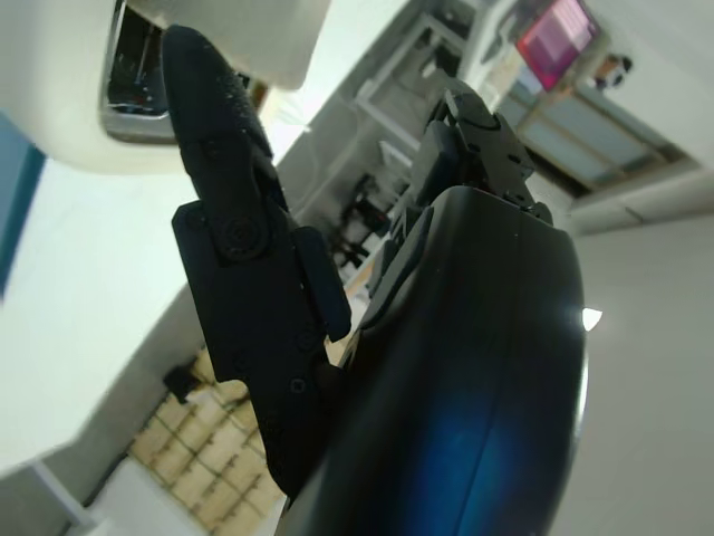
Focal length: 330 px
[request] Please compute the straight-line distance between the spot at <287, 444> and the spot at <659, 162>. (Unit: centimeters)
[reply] 509.5 centimeters
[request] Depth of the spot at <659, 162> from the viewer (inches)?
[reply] 142.2 inches
